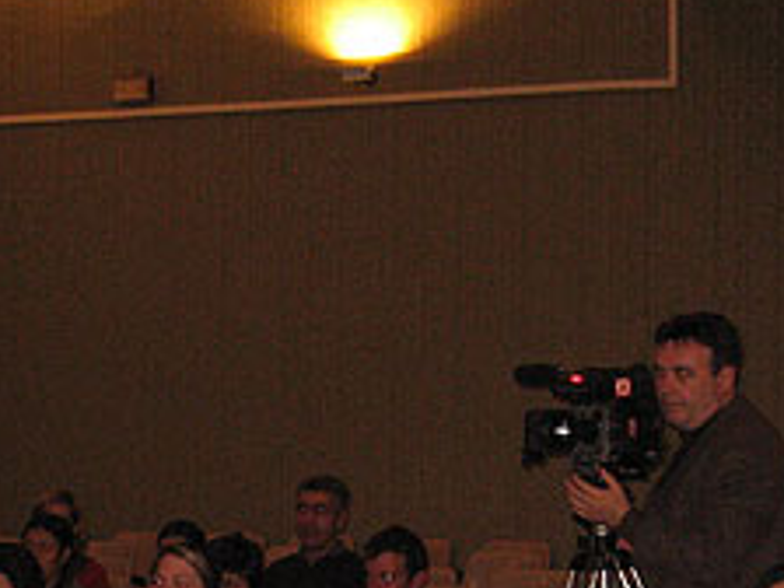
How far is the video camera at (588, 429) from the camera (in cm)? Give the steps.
Opposite edges: (521, 429), (663, 429)
Actual span ≈ 35.5 cm
Span in pixels = 663 − 521 = 142 px
Focal length ≈ 2280 px
Depth = focal length × actual span / span in pixels = 2280 × 35.5 / 142 = 570.0 cm
